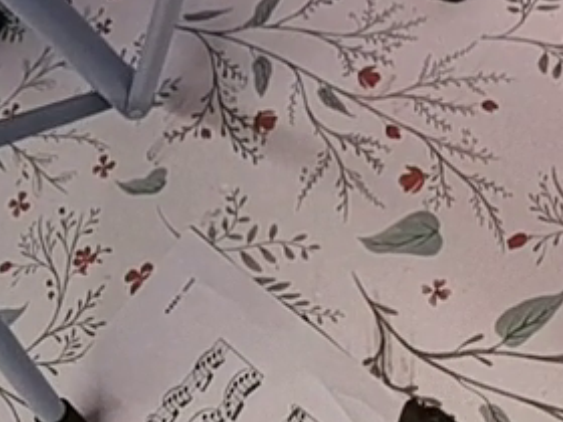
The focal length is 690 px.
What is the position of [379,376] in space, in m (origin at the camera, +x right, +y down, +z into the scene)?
(0.039, 0.065, 0.265)

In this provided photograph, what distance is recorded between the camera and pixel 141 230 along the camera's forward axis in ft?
1.058

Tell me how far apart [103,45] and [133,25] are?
12.3cm

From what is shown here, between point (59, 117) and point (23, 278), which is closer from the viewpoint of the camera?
point (59, 117)

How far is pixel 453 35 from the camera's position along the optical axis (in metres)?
0.306

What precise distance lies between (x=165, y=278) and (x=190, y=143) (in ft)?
0.223

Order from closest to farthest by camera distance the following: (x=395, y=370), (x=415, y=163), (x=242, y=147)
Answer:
(x=395, y=370) → (x=415, y=163) → (x=242, y=147)

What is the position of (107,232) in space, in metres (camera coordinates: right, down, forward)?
(-0.084, 0.011, 0.328)

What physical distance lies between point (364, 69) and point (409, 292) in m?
0.107

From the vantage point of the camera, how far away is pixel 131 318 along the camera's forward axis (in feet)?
1.006

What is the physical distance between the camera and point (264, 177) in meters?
0.312

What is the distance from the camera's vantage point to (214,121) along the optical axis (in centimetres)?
33.2

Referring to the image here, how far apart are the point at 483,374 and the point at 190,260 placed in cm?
13.8

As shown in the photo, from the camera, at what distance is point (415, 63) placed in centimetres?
30.7

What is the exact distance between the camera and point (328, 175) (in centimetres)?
30.2

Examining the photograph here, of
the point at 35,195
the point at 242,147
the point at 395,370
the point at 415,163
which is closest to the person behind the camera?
the point at 395,370

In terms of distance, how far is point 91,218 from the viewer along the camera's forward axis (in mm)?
334

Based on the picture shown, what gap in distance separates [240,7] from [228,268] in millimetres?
142

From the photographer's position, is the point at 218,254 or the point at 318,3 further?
the point at 318,3

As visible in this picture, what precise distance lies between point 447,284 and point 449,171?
1.89 inches

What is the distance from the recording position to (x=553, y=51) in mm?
286

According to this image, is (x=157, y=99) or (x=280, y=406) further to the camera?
(x=157, y=99)

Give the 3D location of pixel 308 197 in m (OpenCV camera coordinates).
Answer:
(0.012, -0.006, 0.302)
